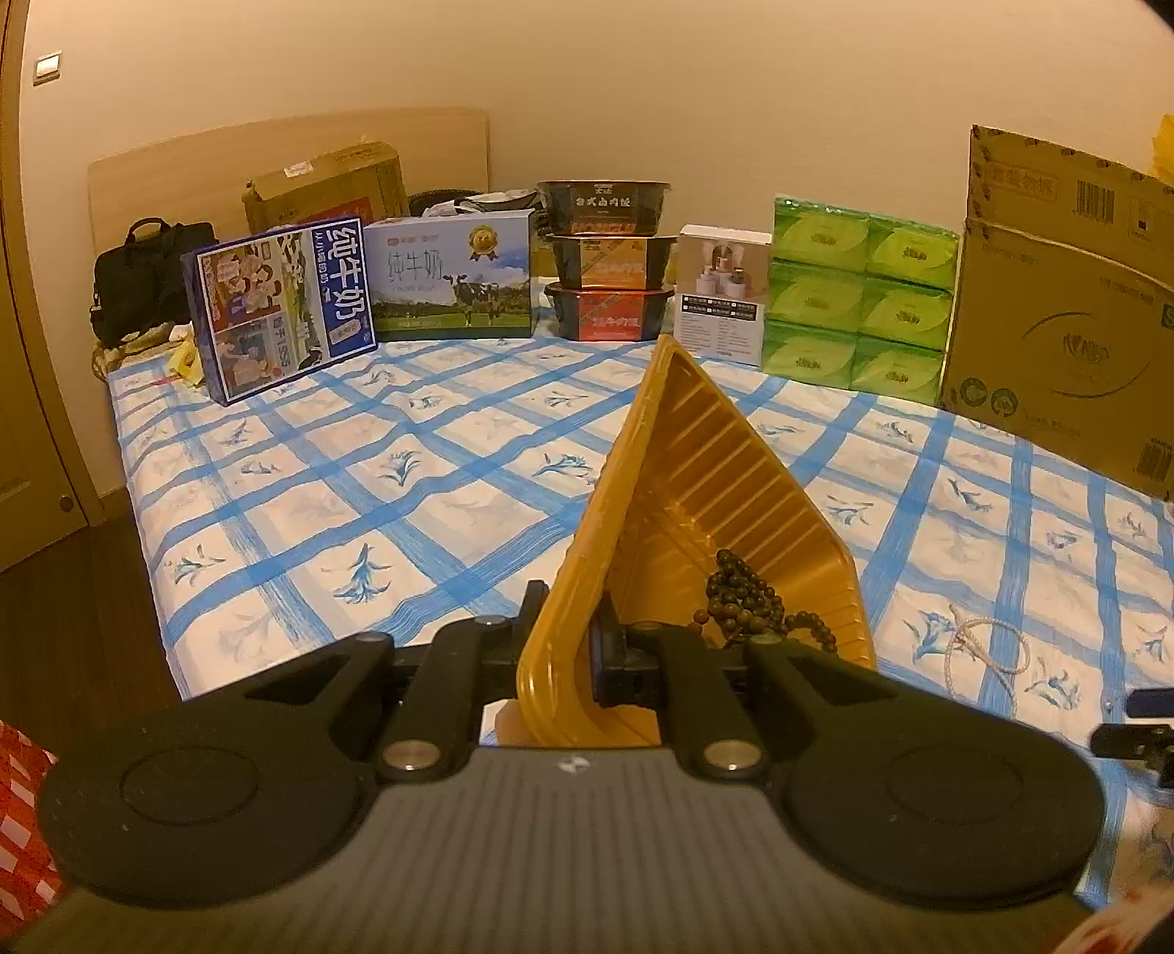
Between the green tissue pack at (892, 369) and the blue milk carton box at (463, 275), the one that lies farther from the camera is the blue milk carton box.
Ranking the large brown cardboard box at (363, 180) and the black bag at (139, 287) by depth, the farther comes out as the large brown cardboard box.
